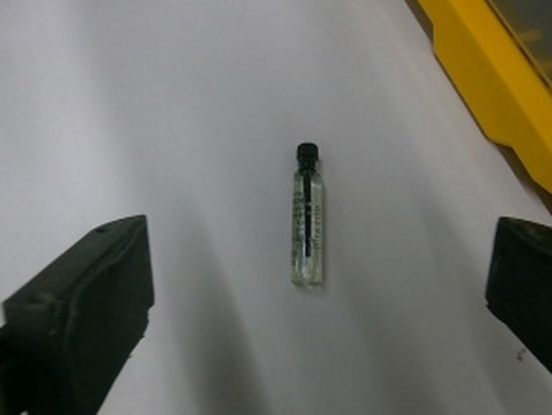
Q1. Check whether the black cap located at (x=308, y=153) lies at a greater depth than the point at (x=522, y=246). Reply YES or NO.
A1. YES

